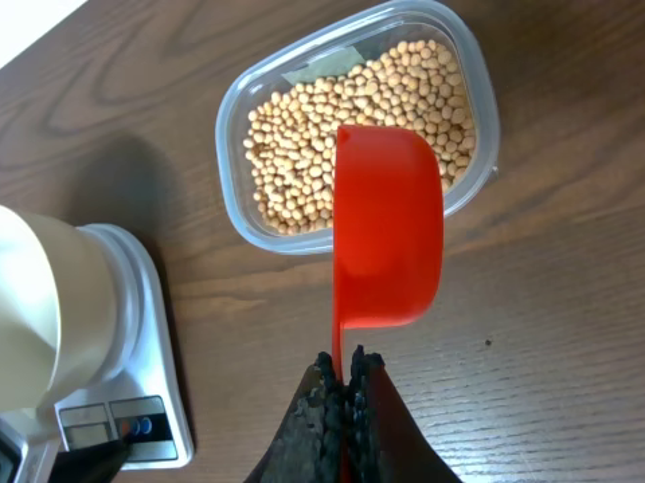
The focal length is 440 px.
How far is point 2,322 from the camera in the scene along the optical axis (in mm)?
395

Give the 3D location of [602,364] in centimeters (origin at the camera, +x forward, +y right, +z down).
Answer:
(23.6, 15.5, 6.8)

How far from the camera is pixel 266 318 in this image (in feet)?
1.113

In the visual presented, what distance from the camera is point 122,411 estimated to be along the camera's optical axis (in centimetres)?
38.2

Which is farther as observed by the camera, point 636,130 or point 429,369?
point 429,369

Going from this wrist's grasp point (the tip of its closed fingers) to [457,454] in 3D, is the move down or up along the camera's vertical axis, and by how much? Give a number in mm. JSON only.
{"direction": "down", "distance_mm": 99}

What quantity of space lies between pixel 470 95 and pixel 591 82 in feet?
0.295

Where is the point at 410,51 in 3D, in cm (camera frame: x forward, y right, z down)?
(24.0, 4.9, -10.6)

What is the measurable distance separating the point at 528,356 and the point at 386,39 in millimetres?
200

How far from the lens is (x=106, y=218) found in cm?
42.9

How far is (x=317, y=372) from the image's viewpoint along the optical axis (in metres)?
0.091

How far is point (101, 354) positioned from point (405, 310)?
1.060 feet

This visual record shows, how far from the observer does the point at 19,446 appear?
0.890 feet

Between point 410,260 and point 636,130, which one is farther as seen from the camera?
point 636,130

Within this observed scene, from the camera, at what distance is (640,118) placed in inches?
9.12

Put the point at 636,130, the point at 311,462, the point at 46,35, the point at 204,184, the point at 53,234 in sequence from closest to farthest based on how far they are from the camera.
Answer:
the point at 311,462, the point at 636,130, the point at 53,234, the point at 204,184, the point at 46,35

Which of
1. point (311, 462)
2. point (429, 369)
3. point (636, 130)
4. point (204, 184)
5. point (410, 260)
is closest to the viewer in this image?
point (311, 462)

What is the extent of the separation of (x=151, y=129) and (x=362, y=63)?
0.235 meters

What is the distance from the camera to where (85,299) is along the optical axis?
1.037 ft

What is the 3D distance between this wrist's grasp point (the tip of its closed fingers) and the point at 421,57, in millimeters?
202

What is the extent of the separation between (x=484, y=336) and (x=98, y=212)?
0.374 metres

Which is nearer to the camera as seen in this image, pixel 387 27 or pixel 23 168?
pixel 387 27

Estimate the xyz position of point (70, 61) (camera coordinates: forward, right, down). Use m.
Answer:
(0.463, -0.266, -0.191)

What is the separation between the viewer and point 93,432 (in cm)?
40.3

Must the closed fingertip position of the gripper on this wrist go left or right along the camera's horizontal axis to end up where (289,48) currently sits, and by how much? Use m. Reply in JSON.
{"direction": "left", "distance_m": 0.021}

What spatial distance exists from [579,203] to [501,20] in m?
0.123

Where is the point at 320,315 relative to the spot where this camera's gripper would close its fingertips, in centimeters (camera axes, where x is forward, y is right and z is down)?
(22.3, -0.3, 2.0)
